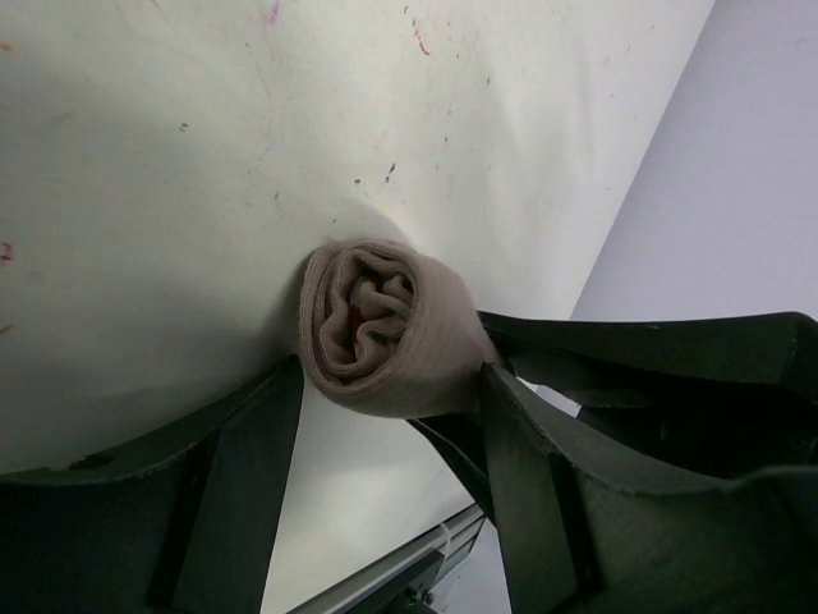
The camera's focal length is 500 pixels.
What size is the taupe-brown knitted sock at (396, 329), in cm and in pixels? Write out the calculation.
Actual span ≈ 5.5 cm
Edge pixels: (300, 329), (482, 329)
Apparent span = 482 - 300 = 182 px
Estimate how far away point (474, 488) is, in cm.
18.4
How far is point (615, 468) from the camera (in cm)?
7.3
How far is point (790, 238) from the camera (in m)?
0.539
